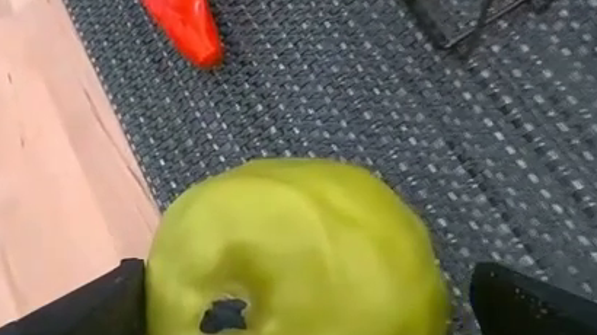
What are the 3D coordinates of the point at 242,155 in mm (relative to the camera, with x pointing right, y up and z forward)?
(-19, 4, 158)

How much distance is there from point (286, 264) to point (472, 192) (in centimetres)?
7.3

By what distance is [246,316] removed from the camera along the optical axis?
0.09m

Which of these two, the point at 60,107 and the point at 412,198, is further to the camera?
the point at 60,107

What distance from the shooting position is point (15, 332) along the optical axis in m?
0.07

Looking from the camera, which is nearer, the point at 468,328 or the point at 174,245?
the point at 174,245

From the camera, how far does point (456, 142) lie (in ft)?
0.46

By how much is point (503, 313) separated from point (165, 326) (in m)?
0.07

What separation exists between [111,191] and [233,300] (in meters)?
0.10

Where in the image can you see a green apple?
[299, 303]

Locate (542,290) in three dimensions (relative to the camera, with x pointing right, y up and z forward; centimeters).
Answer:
(4.5, -2.3, 8.9)

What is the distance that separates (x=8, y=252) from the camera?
0.577 ft

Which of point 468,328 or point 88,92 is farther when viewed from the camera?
point 88,92

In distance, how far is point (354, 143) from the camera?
14.9cm

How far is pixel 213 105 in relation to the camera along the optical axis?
165 mm

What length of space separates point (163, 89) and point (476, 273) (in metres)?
0.12

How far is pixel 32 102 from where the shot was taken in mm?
189

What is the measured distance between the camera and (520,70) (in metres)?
0.14
